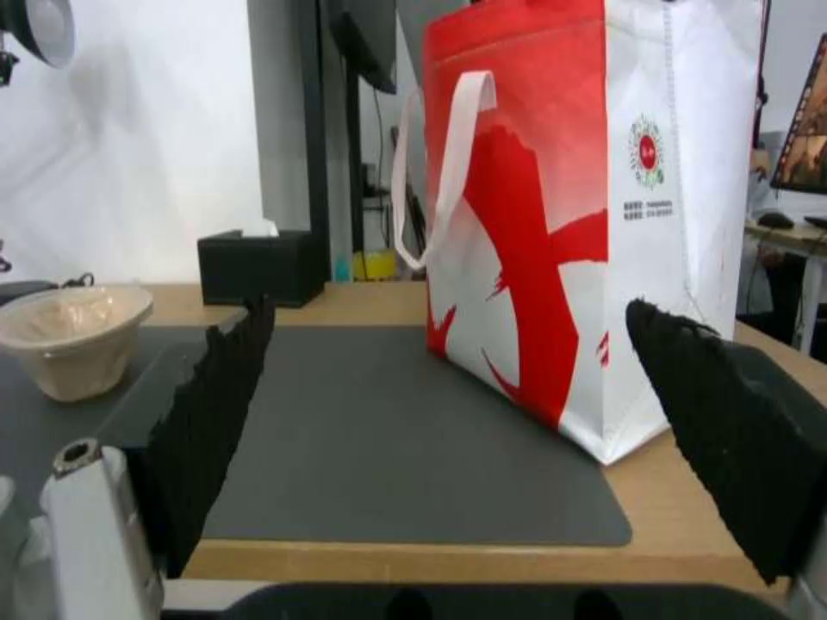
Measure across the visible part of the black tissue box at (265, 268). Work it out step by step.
Real size: about 22.8 cm
Opposite edges: (199, 267), (324, 269)
Apparent size = sqrt((324 - 199)^2 + (269 - 267)^2) = 125 px
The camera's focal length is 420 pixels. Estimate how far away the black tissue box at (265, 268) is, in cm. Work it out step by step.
Depth = focal length * real size / apparent size = 420 * 22.8 / 125 = 76.6 cm
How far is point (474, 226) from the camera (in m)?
0.39
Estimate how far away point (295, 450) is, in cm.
39.1
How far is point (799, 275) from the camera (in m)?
1.52
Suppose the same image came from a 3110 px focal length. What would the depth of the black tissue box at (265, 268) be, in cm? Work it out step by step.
Depth = focal length * real size / apparent size = 3110 * 22.8 / 125 = 567.3 cm
